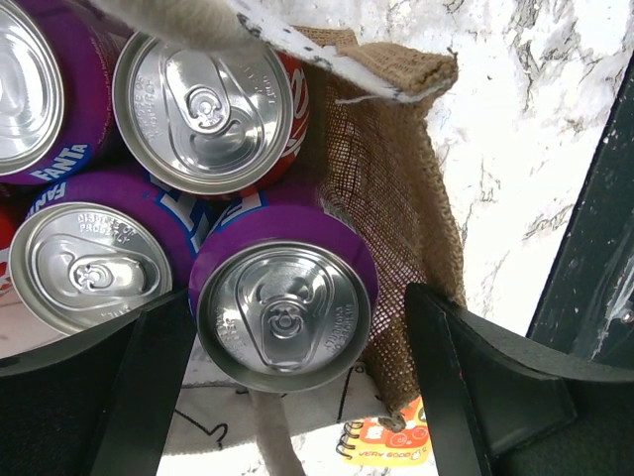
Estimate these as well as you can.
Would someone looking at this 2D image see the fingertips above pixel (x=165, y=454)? yes
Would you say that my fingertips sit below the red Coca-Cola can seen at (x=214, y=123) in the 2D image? yes
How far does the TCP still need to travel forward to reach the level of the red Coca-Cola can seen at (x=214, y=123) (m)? approximately 0.024 m
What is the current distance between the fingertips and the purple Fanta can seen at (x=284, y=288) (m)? approximately 0.036 m
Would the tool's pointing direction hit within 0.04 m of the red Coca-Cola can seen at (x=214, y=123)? no
